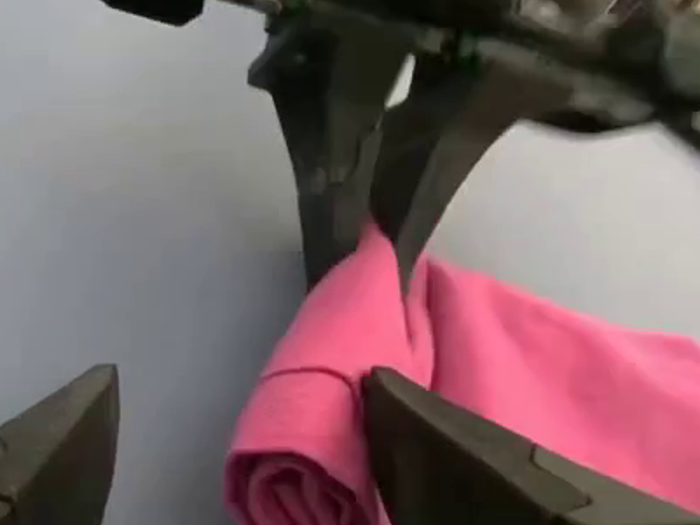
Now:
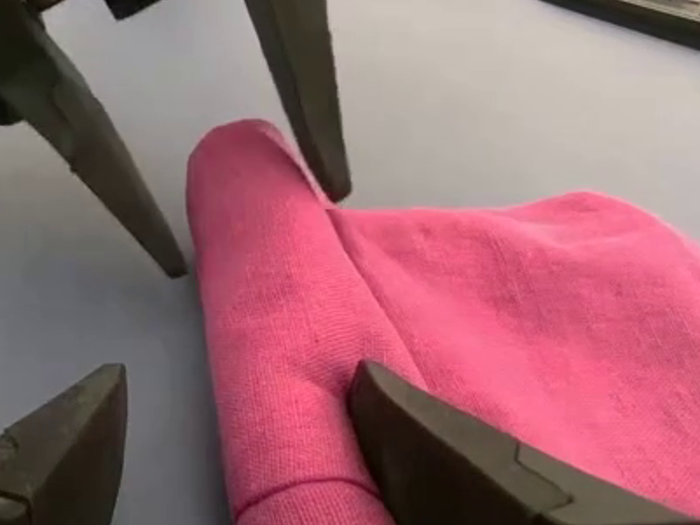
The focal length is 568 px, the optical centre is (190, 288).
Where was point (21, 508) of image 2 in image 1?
on the gripper
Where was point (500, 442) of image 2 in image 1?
on the gripper
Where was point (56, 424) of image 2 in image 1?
on the gripper
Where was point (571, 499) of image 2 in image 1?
on the gripper
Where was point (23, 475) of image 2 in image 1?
on the gripper
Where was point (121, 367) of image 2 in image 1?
on the gripper
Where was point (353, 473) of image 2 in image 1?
moved
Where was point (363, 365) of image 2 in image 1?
on the gripper
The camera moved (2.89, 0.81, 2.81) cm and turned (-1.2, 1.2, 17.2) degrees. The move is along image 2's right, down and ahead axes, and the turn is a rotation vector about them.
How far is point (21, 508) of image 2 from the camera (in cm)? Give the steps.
Match in image 1: it moves with the camera, so can't triangulate
Depth by eye ~ 5.6 cm
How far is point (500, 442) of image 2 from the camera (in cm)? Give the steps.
Match in image 1: it moves with the camera, so can't triangulate
Depth by eye ~ 7.3 cm
